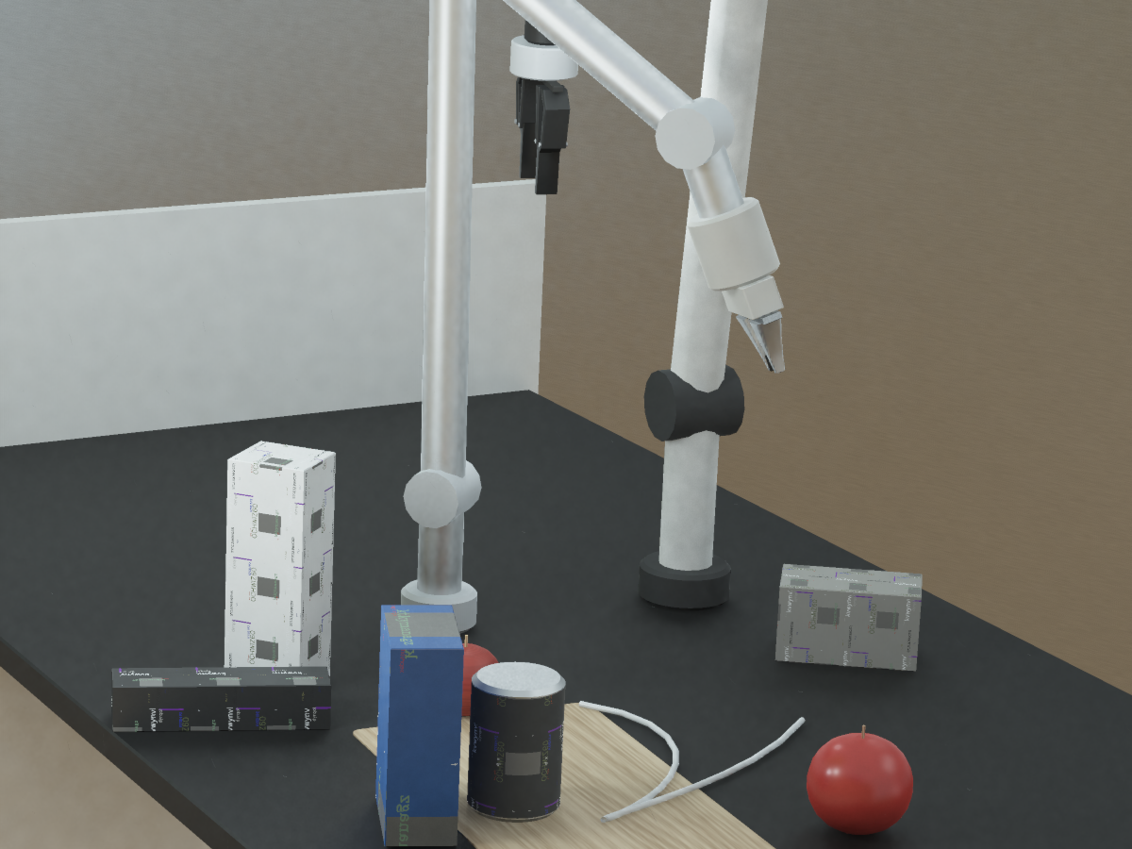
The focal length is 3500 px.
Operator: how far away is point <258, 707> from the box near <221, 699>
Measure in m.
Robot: 0.03
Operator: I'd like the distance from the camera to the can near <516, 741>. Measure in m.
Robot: 2.73
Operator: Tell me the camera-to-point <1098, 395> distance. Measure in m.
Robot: 5.28
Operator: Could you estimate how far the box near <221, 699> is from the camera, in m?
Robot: 2.91
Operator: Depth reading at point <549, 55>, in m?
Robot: 3.45
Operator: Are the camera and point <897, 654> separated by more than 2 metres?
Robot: Yep.
